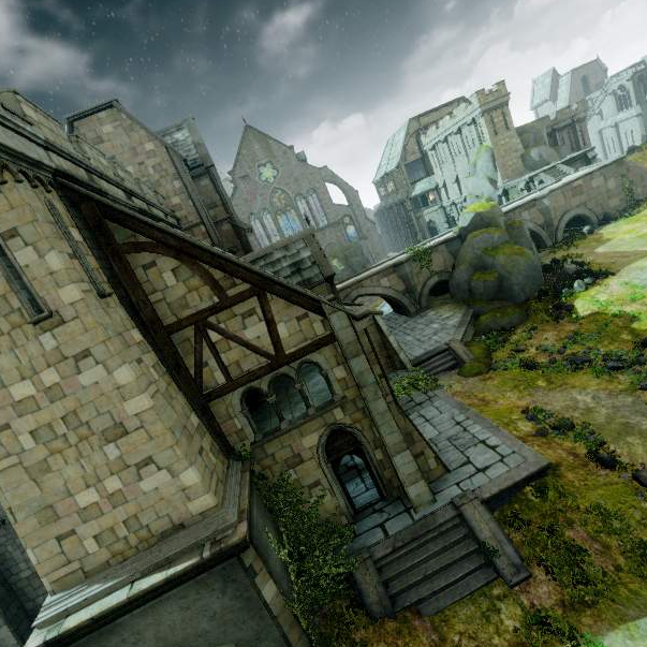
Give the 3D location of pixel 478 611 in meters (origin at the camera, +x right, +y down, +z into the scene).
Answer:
(4.14, 7.71, 9.47)

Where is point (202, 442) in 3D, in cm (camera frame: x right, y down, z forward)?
(-341, 333, 966)

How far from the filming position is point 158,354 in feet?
32.4

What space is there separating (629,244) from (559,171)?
16.1 m

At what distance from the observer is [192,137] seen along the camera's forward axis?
84.3 ft

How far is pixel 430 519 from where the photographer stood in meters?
11.3

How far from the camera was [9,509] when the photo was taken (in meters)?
7.85

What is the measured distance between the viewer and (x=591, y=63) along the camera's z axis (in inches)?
2729

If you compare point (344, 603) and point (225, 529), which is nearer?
point (225, 529)

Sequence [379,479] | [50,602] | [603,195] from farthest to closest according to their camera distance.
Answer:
1. [603,195]
2. [379,479]
3. [50,602]

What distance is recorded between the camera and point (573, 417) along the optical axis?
14.2m

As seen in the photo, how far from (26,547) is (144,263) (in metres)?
7.35

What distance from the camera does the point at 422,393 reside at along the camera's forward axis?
18.2m

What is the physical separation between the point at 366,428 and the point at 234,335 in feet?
18.1

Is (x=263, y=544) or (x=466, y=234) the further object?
(x=466, y=234)

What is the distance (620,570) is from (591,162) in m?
43.5

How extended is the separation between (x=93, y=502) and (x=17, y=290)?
515 centimetres

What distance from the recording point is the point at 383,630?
9613 mm

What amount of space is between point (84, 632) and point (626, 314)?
24890mm

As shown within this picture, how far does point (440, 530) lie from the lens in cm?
1089

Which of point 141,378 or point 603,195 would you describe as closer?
point 141,378

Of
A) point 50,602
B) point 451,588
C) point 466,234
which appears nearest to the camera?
point 50,602

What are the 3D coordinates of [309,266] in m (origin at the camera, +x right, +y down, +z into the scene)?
(-0.89, -3.54, 21.19)
